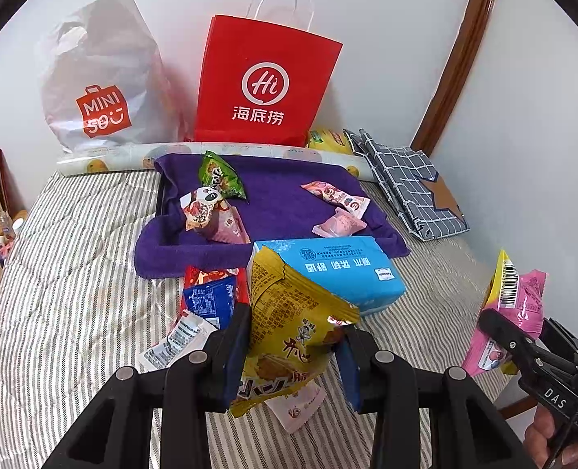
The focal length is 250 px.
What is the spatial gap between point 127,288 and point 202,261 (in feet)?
0.29

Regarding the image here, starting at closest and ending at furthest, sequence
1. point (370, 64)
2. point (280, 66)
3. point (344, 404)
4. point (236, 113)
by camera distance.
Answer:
point (344, 404) < point (280, 66) < point (236, 113) < point (370, 64)

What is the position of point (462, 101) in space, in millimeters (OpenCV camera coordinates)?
(530, -419, 550)

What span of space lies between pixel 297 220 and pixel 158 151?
0.25 meters

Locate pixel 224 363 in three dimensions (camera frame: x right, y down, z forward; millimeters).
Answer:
(-20, 41, 70)

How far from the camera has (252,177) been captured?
41.1 centimetres

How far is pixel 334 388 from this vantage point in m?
0.20

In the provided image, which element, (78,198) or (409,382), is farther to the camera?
(78,198)

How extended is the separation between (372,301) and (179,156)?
34.0cm

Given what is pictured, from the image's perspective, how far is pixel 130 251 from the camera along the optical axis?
0.25 metres

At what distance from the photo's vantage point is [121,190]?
0.32 meters

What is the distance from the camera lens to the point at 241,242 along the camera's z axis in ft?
0.94

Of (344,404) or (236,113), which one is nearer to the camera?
(344,404)

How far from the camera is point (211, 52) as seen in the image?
31.2 cm

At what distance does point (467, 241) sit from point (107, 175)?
87.2cm

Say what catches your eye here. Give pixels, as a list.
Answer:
- bed (71,273)

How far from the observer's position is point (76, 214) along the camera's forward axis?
0.853 ft

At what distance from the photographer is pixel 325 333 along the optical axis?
0.09 metres
